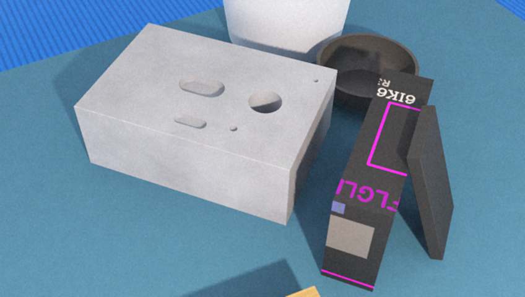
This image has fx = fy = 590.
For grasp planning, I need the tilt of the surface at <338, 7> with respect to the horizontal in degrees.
84°

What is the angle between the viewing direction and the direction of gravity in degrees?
43°

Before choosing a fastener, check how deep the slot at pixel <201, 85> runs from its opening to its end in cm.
0.7 cm

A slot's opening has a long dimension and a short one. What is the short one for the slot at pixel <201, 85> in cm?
2.1 cm

